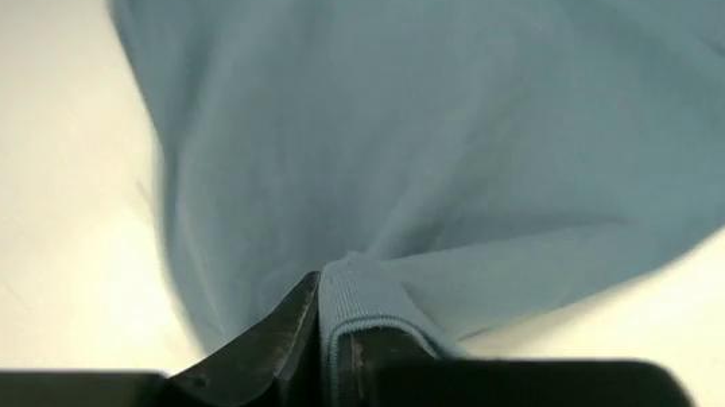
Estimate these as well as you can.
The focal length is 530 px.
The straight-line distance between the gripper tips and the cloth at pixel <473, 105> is 0.220 meters.
